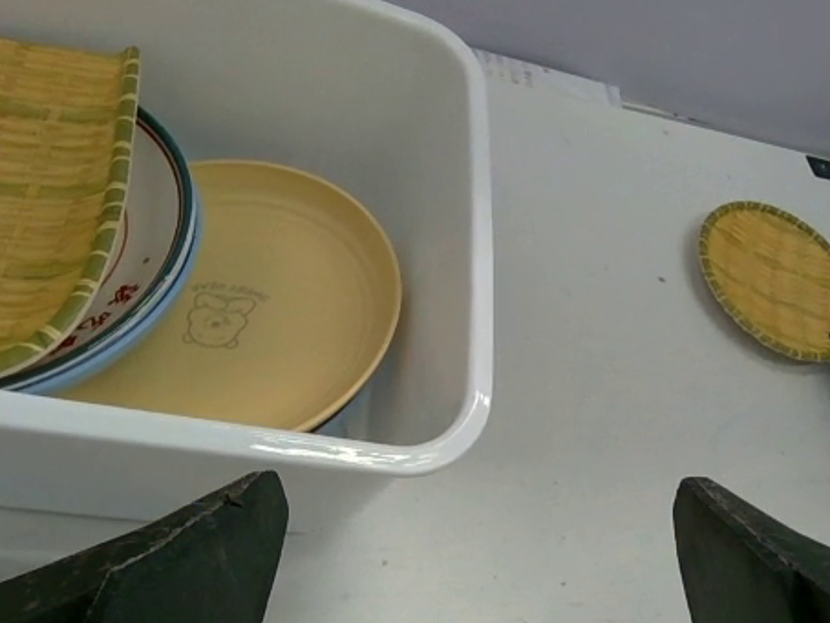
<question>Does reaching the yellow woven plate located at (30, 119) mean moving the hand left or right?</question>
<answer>left</answer>
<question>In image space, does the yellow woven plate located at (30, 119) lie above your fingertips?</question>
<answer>yes</answer>
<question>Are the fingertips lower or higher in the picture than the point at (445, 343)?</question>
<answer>lower</answer>
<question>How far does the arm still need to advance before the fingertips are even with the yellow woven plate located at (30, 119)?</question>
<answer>9.6 in</answer>
